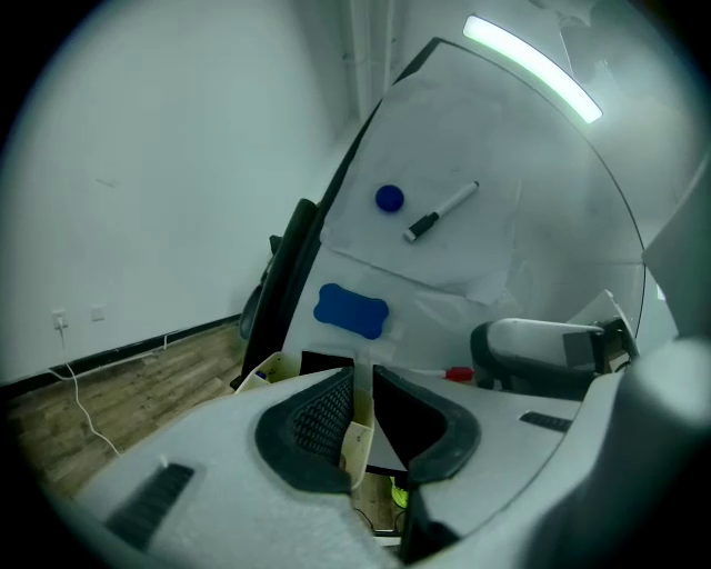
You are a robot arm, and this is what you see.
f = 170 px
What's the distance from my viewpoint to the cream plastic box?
13.9 centimeters

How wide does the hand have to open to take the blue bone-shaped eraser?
3.8 centimeters

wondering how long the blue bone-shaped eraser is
6.8 centimeters

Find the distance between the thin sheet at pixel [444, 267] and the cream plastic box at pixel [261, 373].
21.3 centimeters

